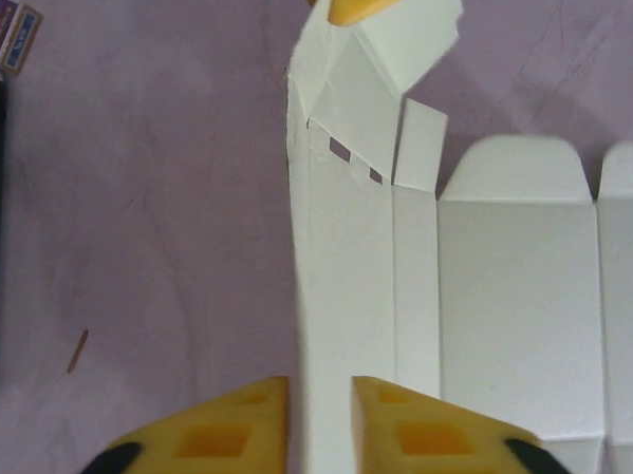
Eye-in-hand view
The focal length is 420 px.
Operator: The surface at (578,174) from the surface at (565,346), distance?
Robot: 10.7 centimetres
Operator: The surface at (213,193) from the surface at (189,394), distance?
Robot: 15.5 centimetres
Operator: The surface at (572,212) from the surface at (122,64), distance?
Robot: 35.9 centimetres
